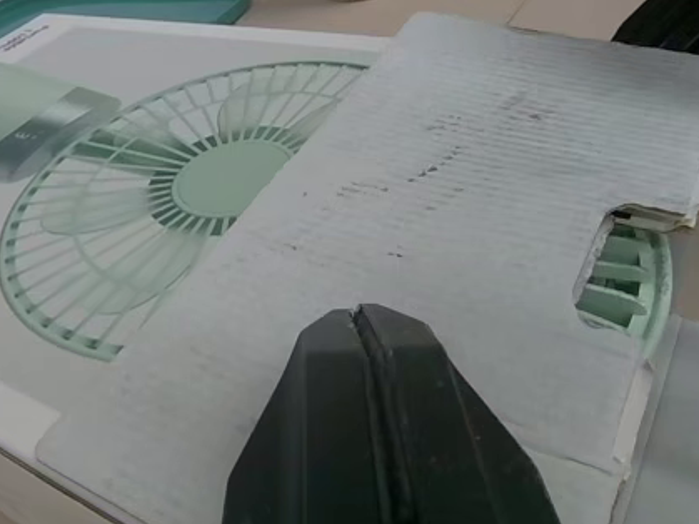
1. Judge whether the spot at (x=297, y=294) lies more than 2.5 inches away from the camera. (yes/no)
Yes
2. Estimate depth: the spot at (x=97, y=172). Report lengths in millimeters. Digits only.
165
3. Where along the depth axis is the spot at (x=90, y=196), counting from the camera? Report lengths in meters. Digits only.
0.16
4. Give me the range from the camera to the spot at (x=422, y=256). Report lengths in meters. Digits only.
0.12
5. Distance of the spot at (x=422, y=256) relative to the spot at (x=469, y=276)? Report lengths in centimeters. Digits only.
1
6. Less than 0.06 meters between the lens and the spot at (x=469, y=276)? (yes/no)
No
